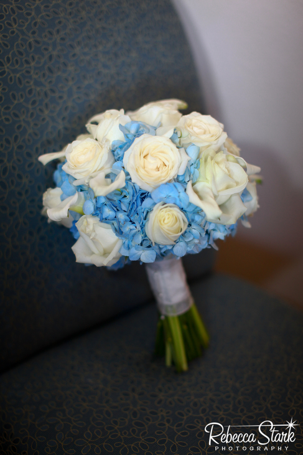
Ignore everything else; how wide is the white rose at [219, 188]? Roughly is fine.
From the image, the width of the white rose at [219, 188] is estimated at 7 cm.
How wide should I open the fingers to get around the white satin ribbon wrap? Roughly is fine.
The physical width of the white satin ribbon wrap comes out to 4 cm.
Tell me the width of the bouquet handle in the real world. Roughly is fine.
Width-wise, the bouquet handle comes in at 5 cm.
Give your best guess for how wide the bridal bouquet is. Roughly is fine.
The span of the bridal bouquet from edge to edge is 27 cm.
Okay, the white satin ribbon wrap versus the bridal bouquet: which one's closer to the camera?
Weighing the white satin ribbon wrap against the bridal bouquet for camera distance, the nearer is the bridal bouquet.
